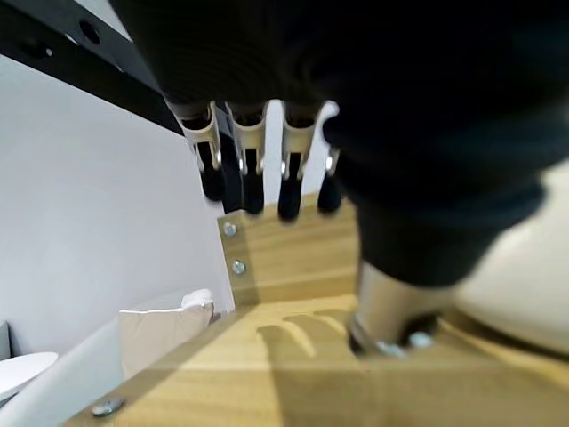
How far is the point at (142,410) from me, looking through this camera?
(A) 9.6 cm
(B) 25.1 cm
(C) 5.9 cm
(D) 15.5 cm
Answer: (A) 9.6 cm
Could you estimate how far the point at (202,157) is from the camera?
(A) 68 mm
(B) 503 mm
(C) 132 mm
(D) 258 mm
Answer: (C) 132 mm
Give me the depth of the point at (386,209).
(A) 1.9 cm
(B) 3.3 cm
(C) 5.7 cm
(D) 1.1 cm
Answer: (C) 5.7 cm
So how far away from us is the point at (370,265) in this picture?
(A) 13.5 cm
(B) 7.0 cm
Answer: (B) 7.0 cm
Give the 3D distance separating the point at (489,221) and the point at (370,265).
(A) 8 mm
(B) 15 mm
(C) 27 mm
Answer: (C) 27 mm
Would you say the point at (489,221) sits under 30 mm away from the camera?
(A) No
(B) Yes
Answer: (A) No
